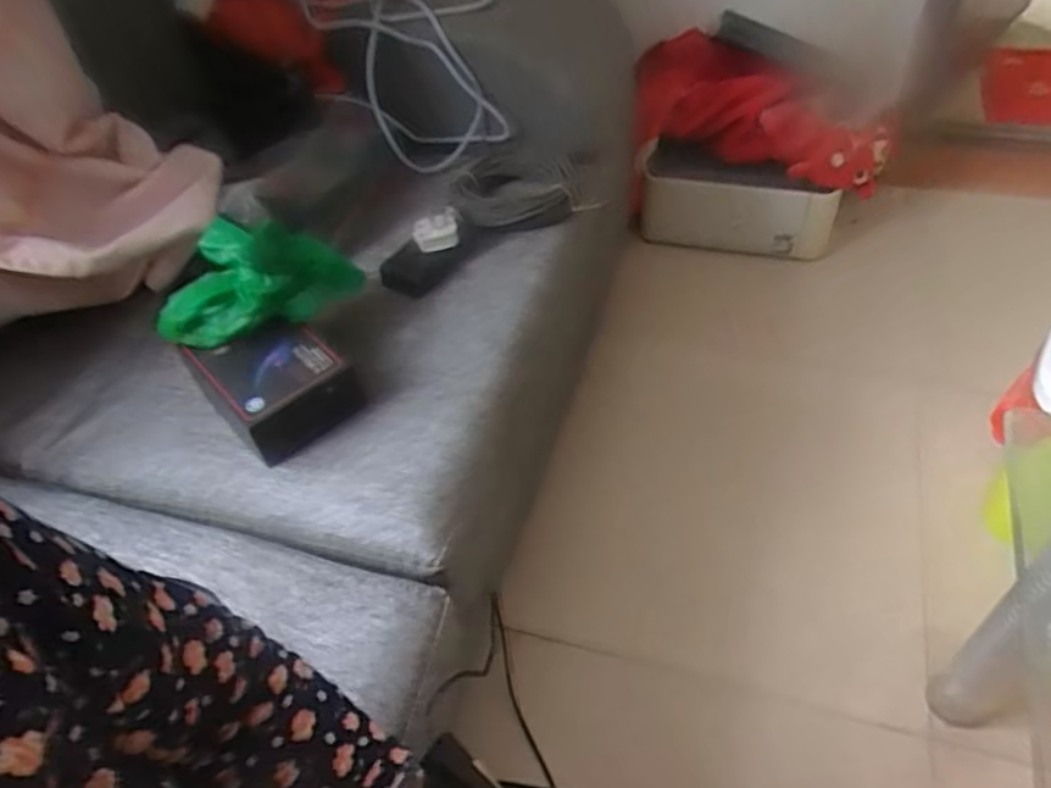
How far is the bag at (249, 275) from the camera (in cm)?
74.8
